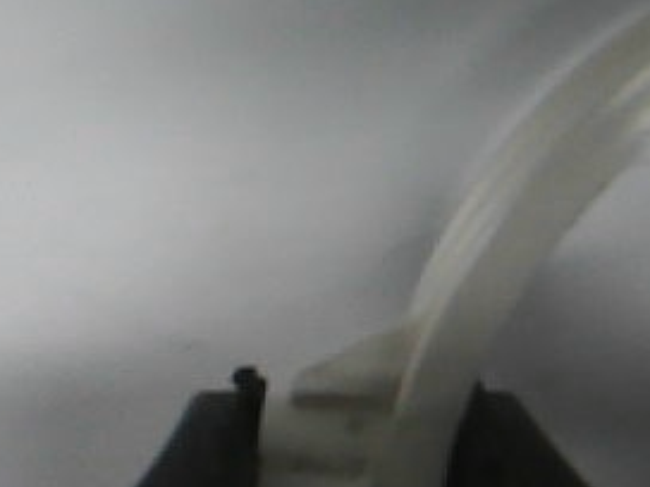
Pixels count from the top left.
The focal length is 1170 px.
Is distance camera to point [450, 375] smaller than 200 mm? yes
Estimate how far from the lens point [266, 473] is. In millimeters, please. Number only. 117
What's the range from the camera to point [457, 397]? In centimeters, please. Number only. 11.3
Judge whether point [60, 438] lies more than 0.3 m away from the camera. no
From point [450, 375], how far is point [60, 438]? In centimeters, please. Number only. 6.0
